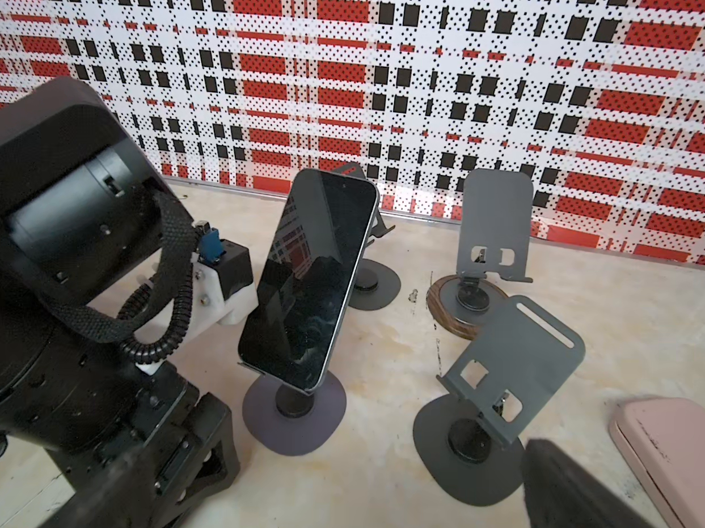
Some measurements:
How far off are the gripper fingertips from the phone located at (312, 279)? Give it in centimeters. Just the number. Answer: 18.5
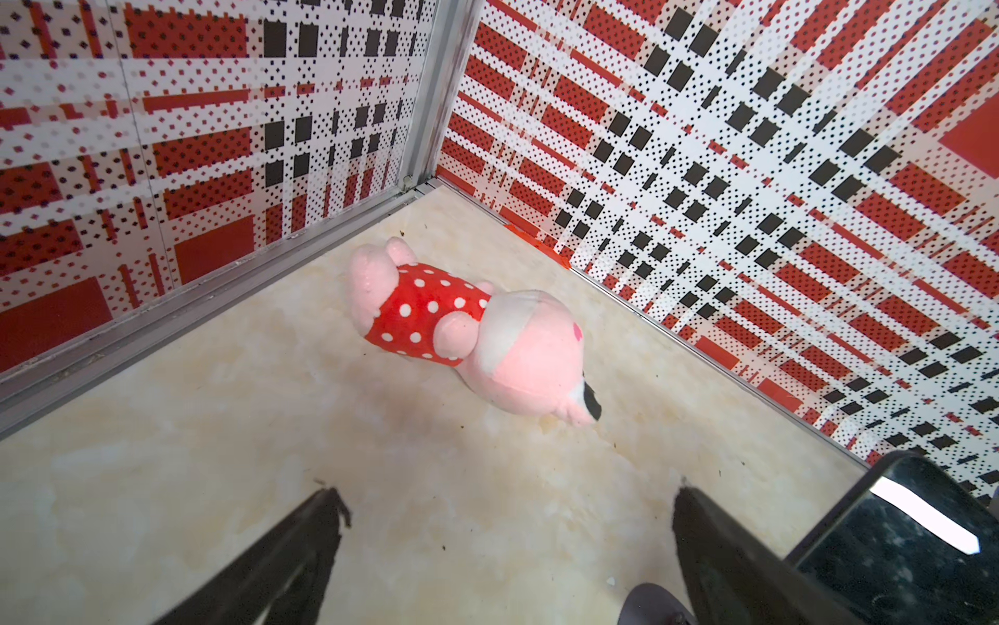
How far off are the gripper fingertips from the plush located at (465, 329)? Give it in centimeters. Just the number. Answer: 14.0
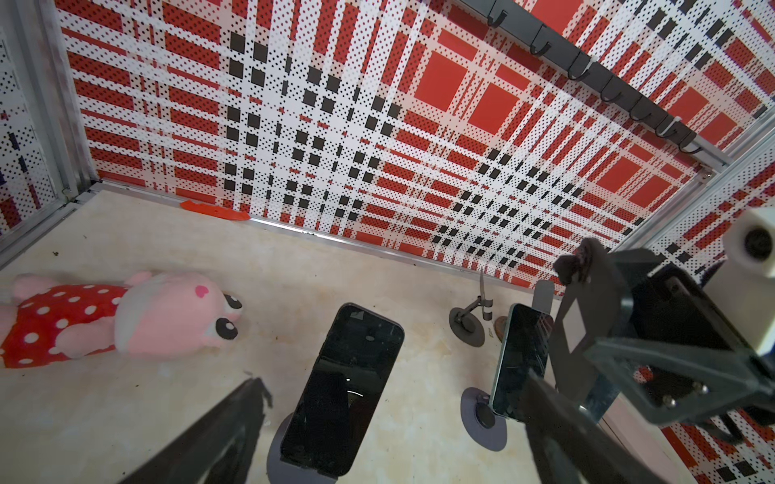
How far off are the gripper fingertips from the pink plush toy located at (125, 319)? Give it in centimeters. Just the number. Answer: 31.5
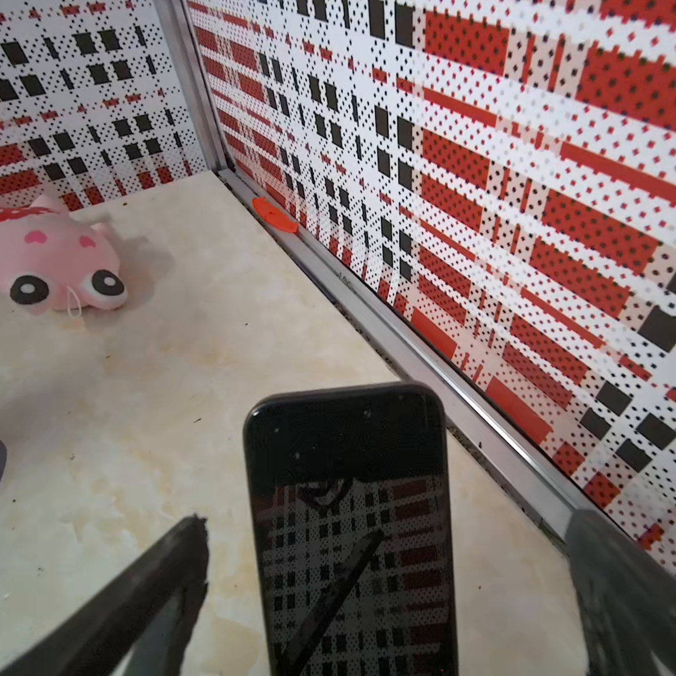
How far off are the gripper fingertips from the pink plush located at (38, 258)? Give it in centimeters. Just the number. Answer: 43.9
